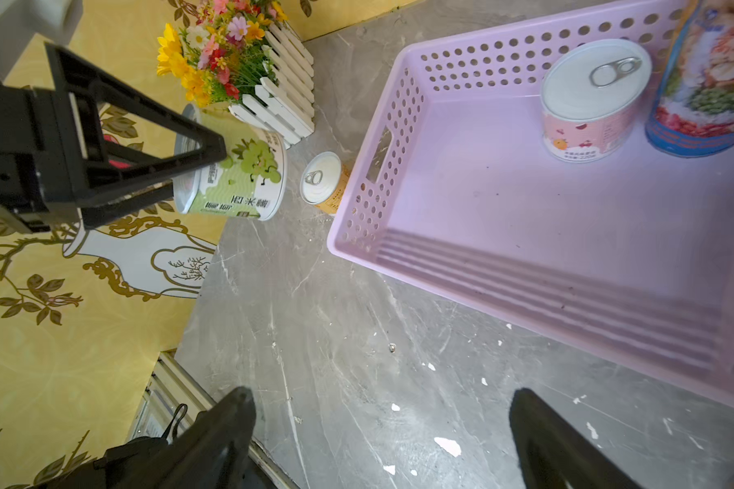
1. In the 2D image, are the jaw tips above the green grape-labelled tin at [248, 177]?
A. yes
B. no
B
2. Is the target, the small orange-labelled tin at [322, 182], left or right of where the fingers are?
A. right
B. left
B
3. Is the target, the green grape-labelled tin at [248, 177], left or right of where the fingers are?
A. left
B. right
A
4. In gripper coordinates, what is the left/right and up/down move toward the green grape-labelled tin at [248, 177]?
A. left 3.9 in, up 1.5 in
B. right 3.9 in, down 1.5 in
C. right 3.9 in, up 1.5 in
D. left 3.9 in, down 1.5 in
A
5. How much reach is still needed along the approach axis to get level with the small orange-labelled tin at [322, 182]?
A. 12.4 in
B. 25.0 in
A
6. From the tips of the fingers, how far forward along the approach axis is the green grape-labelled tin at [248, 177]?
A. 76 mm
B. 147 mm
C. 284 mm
B
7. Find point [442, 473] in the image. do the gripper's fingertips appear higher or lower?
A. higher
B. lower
A
